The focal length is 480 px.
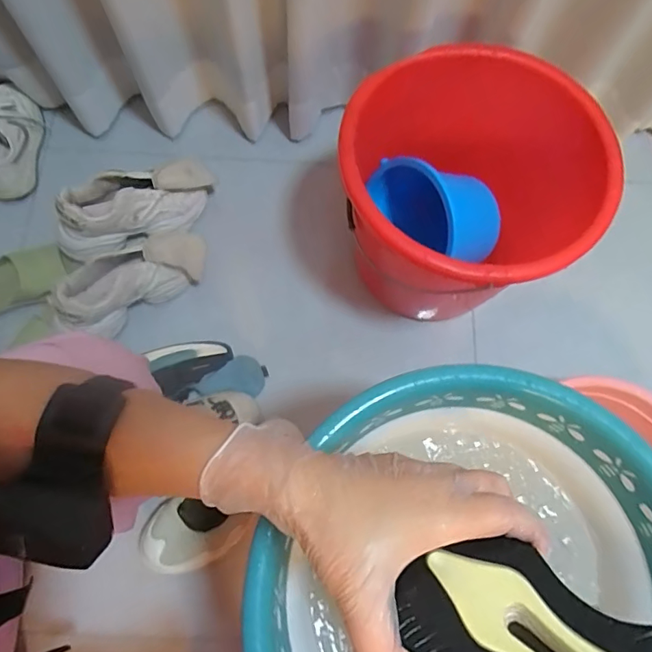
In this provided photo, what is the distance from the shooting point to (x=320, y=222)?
1032mm

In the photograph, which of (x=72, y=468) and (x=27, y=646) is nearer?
(x=72, y=468)

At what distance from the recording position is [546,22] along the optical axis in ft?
2.241

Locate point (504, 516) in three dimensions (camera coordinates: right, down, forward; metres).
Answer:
(0.093, 0.100, 0.251)

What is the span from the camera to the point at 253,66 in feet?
2.757

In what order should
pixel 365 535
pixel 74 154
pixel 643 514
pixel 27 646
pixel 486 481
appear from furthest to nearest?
pixel 74 154 → pixel 27 646 → pixel 643 514 → pixel 486 481 → pixel 365 535

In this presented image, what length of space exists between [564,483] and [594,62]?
63.2 cm

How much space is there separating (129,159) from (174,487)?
76.8cm

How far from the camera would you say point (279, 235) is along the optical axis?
1057 mm

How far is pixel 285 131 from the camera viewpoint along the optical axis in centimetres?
89.0

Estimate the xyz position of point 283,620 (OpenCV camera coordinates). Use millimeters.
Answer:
(-33, 233, 380)

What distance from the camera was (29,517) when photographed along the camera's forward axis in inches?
9.09

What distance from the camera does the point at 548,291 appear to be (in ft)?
3.063

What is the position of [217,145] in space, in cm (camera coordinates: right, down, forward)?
(-20.2, -33.6, 89.5)

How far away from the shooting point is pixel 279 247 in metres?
1.080

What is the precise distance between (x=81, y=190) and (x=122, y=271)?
6.29 inches

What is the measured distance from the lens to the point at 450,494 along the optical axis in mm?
255

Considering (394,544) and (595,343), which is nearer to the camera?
(394,544)

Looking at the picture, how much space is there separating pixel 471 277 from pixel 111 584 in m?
0.657

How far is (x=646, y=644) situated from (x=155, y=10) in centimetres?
83.9

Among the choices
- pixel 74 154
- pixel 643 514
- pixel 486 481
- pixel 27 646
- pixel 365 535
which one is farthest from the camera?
pixel 74 154

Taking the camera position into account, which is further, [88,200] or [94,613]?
[88,200]

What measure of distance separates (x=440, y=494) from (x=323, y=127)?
30.18 inches
